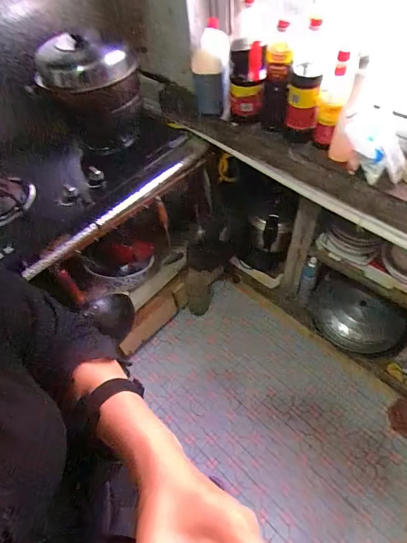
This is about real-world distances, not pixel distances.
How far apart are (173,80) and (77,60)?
365 millimetres

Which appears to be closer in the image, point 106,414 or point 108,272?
point 106,414

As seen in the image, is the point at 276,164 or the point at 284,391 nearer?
the point at 276,164

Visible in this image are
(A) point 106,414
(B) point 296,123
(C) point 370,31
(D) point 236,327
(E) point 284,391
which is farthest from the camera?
(D) point 236,327

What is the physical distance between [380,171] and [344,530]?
46.65 inches

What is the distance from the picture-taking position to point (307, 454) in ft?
4.311

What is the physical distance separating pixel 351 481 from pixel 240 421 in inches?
17.39

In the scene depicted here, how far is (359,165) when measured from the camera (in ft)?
2.751

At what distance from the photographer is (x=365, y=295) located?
129.2cm

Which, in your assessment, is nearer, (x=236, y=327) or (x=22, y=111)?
(x=22, y=111)

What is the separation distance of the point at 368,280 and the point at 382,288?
0.182 ft

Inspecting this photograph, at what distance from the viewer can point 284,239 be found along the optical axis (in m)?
1.412

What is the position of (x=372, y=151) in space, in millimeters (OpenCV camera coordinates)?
(403, -287, 818)

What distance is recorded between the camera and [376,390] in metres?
1.322

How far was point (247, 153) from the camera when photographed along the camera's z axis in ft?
3.554

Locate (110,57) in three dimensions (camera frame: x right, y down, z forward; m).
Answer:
(-0.243, -0.560, 0.896)

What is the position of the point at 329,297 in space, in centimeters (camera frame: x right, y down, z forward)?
(51.0, 10.7, 138.7)

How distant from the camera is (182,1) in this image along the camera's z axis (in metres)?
0.946

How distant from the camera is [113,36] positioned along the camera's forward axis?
3.726 ft

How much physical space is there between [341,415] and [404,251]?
68.4 centimetres

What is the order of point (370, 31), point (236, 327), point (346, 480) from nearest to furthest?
point (370, 31) → point (346, 480) → point (236, 327)

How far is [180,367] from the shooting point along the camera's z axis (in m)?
1.536

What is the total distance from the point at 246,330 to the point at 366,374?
521 millimetres
